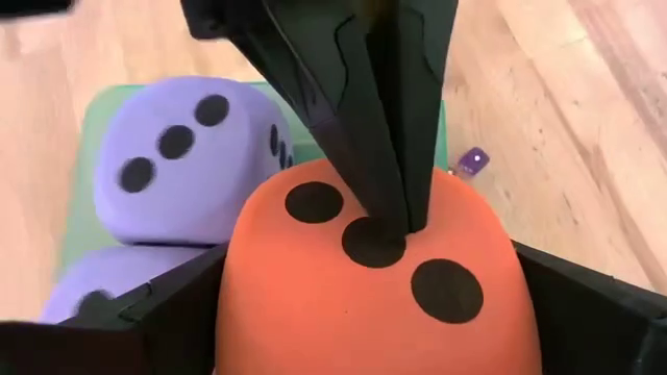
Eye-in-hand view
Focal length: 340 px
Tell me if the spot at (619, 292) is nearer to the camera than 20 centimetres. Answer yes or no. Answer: yes
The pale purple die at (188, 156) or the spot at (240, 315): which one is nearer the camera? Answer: spot at (240, 315)
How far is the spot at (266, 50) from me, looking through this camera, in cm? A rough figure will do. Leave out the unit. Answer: 8
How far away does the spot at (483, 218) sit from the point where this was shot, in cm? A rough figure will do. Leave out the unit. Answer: 9
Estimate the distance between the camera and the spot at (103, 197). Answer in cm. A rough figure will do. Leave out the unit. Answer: 14
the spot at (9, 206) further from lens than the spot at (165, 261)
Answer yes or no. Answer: yes
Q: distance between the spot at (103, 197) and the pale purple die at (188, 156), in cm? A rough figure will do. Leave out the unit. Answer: 4
